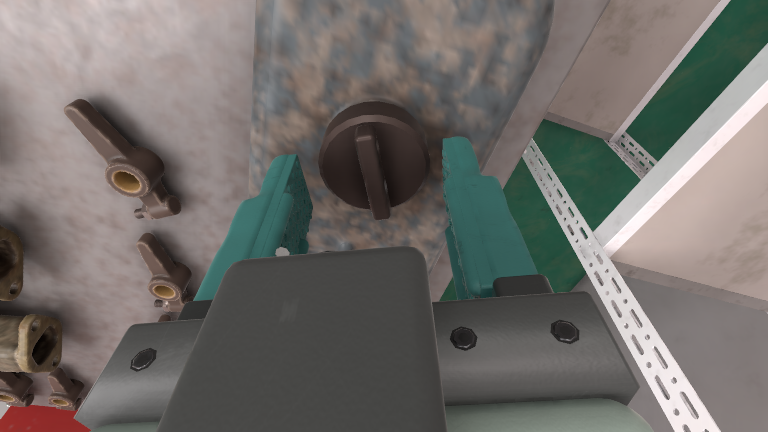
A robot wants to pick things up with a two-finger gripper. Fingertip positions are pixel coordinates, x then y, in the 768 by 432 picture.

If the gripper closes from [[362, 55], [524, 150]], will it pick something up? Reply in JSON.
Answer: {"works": false, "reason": "slips"}

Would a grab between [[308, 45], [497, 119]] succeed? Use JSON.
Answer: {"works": false, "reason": "slips"}

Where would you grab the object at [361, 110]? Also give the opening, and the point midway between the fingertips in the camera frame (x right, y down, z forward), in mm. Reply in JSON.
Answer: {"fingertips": [[296, 144], [451, 151]], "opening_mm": 70, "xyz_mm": [-4, -31, 170]}

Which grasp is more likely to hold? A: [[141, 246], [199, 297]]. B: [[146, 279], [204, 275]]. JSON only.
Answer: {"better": "B", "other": "slips"}

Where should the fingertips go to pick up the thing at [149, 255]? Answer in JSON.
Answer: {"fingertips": [[140, 267], [197, 266]]}

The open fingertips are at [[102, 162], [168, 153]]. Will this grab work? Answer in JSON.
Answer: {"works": true}

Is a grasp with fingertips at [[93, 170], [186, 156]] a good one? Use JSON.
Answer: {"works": true}

